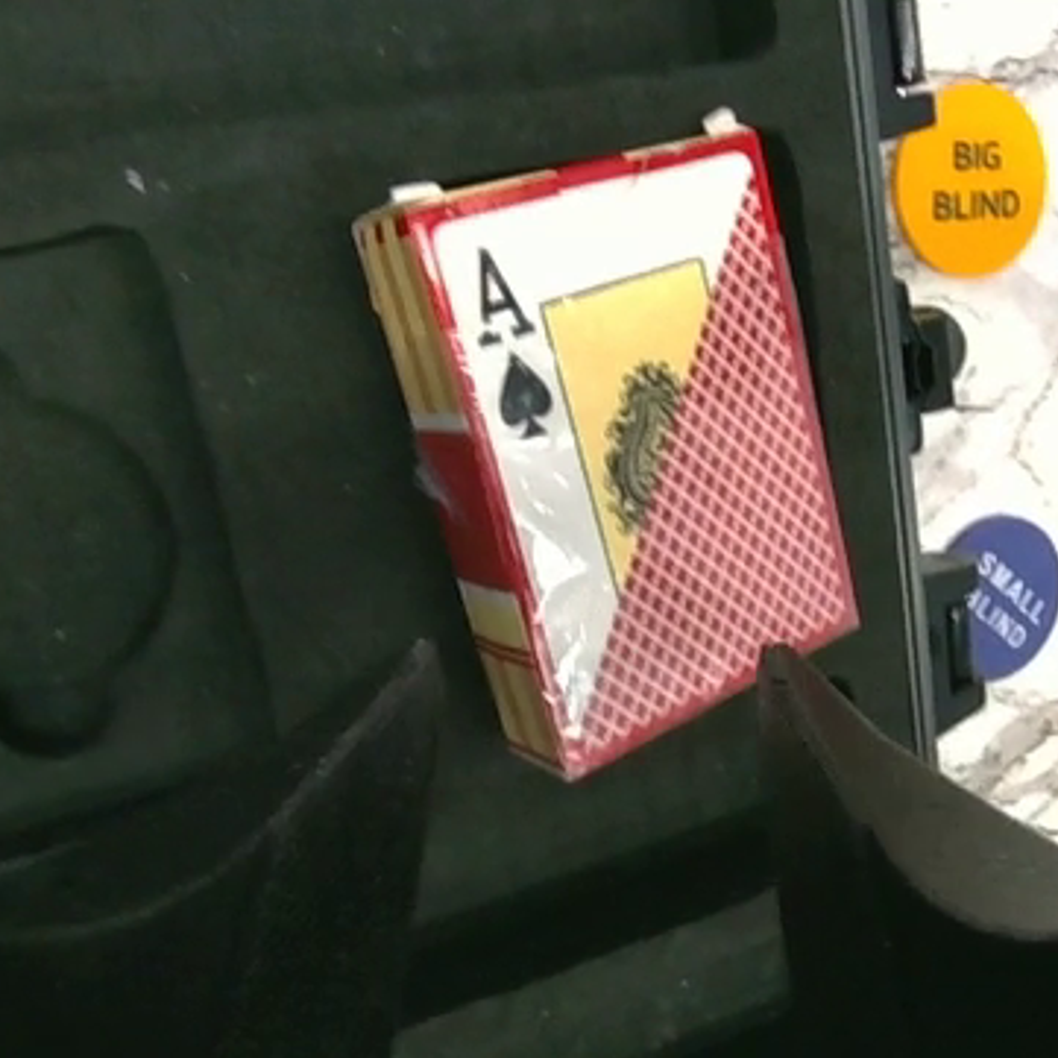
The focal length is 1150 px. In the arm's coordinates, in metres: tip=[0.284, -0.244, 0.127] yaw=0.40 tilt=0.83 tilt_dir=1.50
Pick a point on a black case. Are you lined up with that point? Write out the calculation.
Black case: at (68, 80)
Where the gripper would land if lowered straight down: (516, 615)
Gap right in the image ≈ -0.056 m
Gap up in the image ≈ 0.082 m
Image right, in the arm's axes = (cos(yaw), sin(yaw)) = (cos(0.40), sin(0.40)) = (0.921, 0.389)
Image up, in the arm's axes = (-sin(yaw), cos(yaw)) = (-0.389, 0.921)
Move = gap right · image right + gap up · image up = -0.056 · (0.921, 0.389) + 0.082 · (-0.389, 0.921) = (-0.083, 0.054) m
New position = tip + move = (0.284, -0.244) + (-0.083, 0.054) = (0.201, -0.190) m
Distance to move = √((-0.083)² + 0.054²) = 0.099 m
Lined up (within 0.02 m)? 0.099 ≥ 0.02, so no
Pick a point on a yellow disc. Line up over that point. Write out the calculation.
Yellow disc: at (968, 171)
Where the gripper would land if lowered straight down: (516, 615)
Gap right in the image ≈ 0.152 m
Gap up in the image ≈ 0.085 m
Image right, in the arm's axes = (cos(yaw), sin(yaw)) = (cos(0.40), sin(0.40)) = (0.921, 0.389)
Image up, in the arm's axes = (-sin(yaw), cos(yaw)) = (-0.389, 0.921)
Move = gap right · image right + gap up · image up = 0.152 · (0.921, 0.389) + 0.085 · (-0.389, 0.921) = (0.107, 0.137) m
New position = tip + move = (0.284, -0.244) + (0.107, 0.137) = (0.391, -0.107) m
Distance to move = √(0.107² + 0.137²) = 0.174 m
Already lined up (within 0.02 m)? 0.174 ≥ 0.02, so no
